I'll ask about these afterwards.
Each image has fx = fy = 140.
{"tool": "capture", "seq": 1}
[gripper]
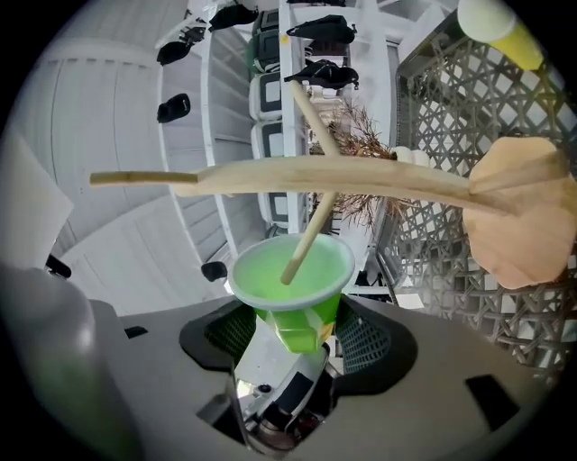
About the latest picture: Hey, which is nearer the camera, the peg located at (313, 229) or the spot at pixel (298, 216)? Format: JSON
{"result": "peg located at (313, 229)"}
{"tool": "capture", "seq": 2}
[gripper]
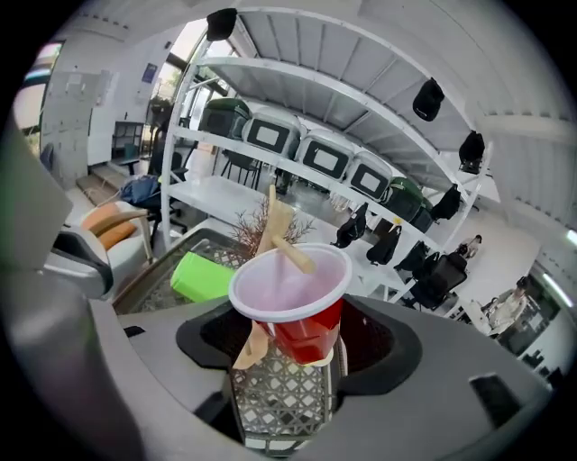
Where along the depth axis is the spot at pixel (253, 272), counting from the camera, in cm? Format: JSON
{"result_cm": 9.1}
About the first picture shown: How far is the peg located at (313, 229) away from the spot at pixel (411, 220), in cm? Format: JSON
{"result_cm": 35.3}
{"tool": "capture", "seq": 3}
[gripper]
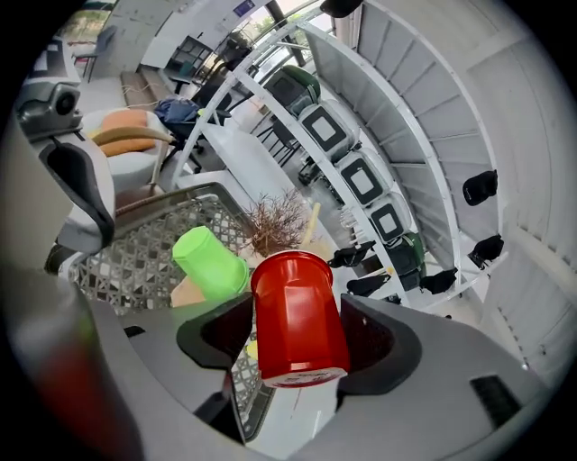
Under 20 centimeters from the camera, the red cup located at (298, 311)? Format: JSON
{"result": true}
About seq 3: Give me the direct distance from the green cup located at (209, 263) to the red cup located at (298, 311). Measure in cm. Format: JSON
{"result_cm": 10.5}
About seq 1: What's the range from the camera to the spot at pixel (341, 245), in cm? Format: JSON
{"result_cm": 8.2}
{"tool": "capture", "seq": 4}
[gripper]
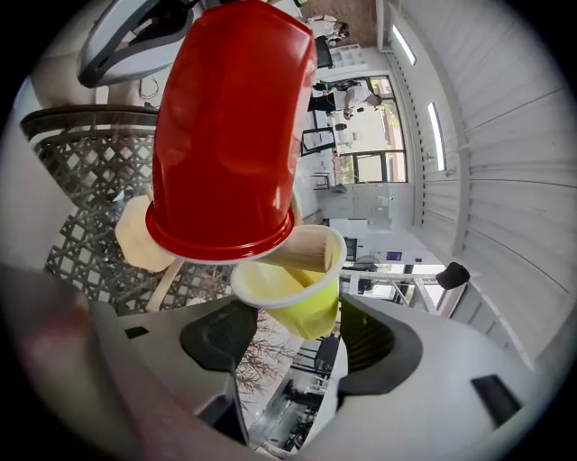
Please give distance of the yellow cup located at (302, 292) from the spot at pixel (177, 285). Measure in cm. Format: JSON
{"result_cm": 35.9}
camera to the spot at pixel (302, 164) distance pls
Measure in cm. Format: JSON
{"result_cm": 297.5}
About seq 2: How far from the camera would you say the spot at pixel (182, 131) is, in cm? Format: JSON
{"result_cm": 50.5}
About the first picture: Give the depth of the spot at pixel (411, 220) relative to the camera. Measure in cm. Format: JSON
{"result_cm": 28.7}
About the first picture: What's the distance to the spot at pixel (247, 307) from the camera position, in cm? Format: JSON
{"result_cm": 7.3}
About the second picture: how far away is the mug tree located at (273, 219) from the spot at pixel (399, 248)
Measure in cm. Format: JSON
{"result_cm": 150.6}
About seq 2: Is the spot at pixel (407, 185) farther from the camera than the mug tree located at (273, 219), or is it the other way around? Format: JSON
{"result": "spot at pixel (407, 185)"}
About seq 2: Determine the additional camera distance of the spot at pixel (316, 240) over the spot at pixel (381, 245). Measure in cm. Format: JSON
{"result_cm": 24.6}
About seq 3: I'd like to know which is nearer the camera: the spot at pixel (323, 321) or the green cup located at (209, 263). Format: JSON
{"result": "spot at pixel (323, 321)"}
